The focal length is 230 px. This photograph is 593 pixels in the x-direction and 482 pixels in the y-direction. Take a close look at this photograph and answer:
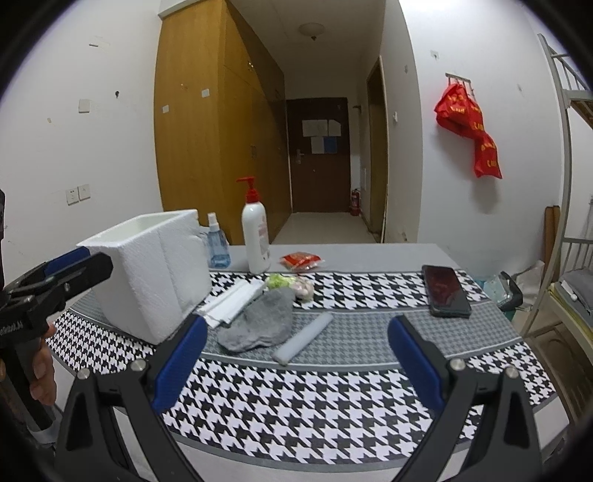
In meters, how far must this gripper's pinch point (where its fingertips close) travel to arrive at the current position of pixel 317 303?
0.248

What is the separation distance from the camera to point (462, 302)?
0.301 meters

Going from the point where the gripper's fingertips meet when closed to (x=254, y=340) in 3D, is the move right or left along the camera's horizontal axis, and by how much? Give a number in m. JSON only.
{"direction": "left", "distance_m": 0.057}

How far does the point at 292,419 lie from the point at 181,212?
354 mm

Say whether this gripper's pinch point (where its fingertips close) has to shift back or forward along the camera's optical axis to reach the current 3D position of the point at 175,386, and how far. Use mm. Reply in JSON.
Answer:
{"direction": "back", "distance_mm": 61}

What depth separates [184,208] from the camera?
1.548 meters

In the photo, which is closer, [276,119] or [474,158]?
[474,158]

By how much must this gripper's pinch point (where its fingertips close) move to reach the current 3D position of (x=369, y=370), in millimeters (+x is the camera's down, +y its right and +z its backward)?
(104, 85, -103)

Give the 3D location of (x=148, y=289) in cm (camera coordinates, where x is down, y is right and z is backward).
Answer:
(5.0, -20.0, -25.6)

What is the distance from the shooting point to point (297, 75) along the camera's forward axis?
3.045m

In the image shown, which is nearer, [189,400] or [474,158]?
[189,400]

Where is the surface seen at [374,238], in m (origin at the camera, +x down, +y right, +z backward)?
(-0.175, 0.969, -2.729)

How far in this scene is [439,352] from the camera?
0.071 m

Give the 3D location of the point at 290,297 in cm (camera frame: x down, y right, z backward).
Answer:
(6.3, -0.9, -31.5)

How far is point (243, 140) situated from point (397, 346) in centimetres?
196.8

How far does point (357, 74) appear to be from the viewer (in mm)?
2658

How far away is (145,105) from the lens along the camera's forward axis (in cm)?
113.4

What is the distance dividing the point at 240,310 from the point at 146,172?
1.570 meters

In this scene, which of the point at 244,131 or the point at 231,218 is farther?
the point at 244,131

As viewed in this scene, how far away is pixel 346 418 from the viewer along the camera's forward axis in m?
0.178

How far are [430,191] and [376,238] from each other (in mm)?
1557

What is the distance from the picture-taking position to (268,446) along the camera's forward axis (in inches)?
6.03

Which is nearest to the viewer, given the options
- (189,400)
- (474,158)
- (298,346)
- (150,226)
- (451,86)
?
(189,400)

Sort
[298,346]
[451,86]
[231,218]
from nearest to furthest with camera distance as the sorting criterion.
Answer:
[298,346], [451,86], [231,218]

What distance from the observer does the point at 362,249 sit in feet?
1.842

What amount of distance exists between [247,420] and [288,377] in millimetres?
71

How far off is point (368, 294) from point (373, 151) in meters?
2.595
